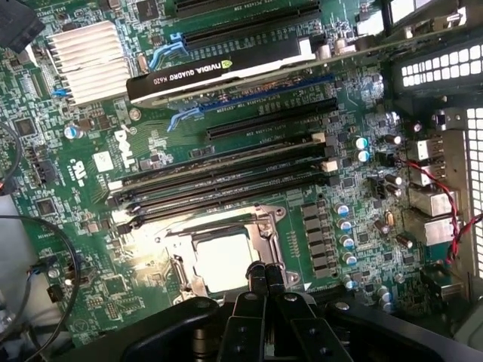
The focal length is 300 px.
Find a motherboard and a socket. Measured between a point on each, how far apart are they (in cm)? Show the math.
Motherboard: pixel (98, 162), depth ≈ 21.1 cm
Socket: pixel (226, 252), depth ≈ 21.9 cm
Gap across the image ≈ 11.3 cm
Depth gap = 21.9 − 21.1 = 0.8 cm
Straight-line distance = √(gap across the image² + depth gap²) = √(11.3² + 0.8²) = 11.3 cm
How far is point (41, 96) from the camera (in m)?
0.201
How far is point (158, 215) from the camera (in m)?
0.216
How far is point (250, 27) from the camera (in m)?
0.183
